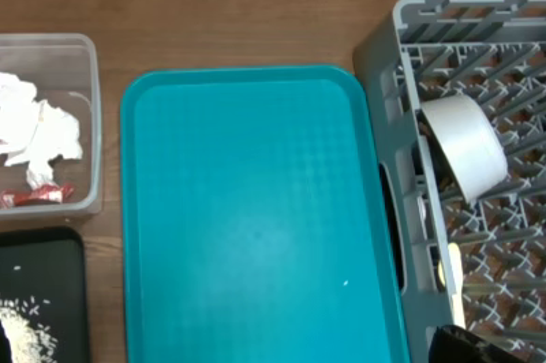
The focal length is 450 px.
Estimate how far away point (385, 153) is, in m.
0.521
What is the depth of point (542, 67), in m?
0.572
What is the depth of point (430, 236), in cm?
46.3
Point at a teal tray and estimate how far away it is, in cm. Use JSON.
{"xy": [265, 318], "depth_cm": 49.4}
